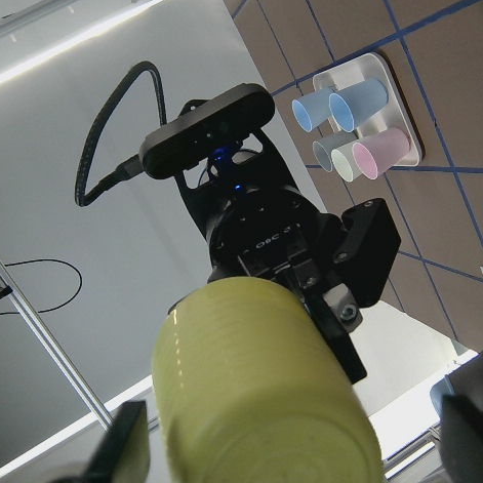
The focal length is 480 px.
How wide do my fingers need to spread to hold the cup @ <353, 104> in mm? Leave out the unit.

64

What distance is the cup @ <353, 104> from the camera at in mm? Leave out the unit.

831

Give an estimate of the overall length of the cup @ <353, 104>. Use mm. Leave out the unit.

101

